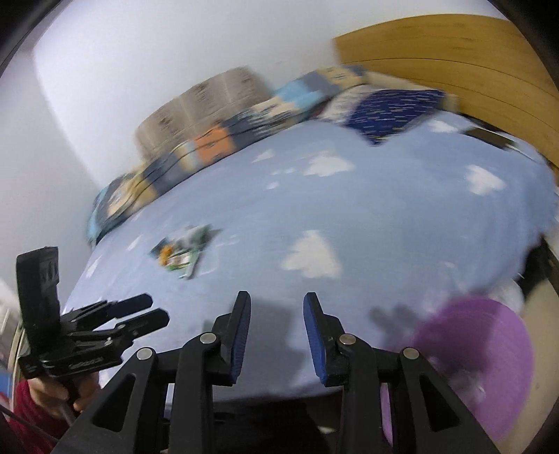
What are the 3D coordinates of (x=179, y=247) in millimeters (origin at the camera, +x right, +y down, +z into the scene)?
(-223, 16, 464)

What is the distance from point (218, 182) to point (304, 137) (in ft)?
1.17

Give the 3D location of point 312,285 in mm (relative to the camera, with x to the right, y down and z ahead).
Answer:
(51, 62, 294)

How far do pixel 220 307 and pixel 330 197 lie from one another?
11.39 inches

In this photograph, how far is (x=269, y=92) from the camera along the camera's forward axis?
1064mm

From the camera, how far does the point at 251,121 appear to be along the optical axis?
2.769ft

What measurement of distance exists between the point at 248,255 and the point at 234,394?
0.24 metres

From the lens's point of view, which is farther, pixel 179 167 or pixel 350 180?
pixel 179 167

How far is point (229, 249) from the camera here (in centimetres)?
42.2

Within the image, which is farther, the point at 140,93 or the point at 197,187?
the point at 140,93

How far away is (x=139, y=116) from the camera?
0.98m

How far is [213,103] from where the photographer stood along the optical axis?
94.9 cm

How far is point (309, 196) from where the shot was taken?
0.44 m

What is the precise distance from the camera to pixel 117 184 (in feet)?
3.52

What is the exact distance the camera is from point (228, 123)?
2.847 ft

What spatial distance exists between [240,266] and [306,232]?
0.13 meters

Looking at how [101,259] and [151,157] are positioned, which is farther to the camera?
[151,157]
